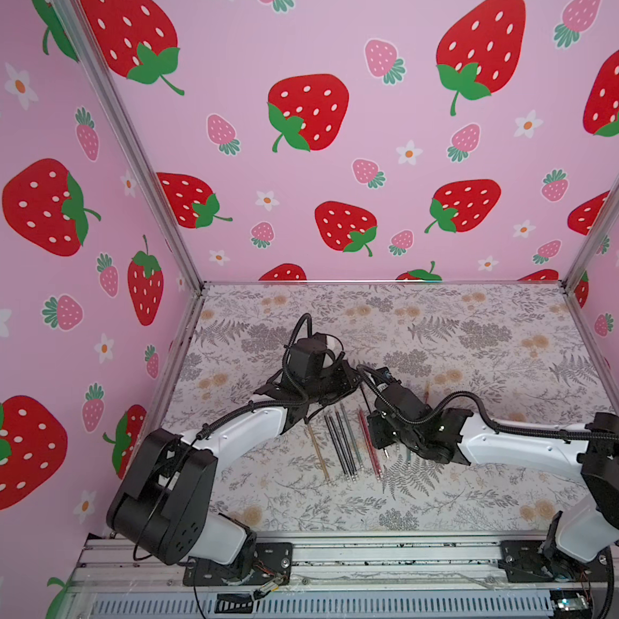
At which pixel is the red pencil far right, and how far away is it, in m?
(365, 429), 0.929 m
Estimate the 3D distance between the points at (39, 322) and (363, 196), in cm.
75.2
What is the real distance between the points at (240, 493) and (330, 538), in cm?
21.8
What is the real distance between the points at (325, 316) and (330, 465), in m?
0.439
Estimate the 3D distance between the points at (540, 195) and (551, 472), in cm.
79.2
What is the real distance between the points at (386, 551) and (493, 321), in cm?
67.8
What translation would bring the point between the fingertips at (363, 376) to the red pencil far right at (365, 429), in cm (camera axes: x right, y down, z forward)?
0.6, 13.3, 4.7
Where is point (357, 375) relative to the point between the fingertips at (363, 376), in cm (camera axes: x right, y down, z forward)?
-1.2, -0.3, -0.5
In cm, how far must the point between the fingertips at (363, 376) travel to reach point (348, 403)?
13.3
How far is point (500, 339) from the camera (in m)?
1.108
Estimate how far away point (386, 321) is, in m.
1.150
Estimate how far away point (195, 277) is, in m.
1.233
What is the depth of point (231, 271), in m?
1.238
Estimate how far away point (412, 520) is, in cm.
80.7
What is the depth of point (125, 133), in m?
0.876
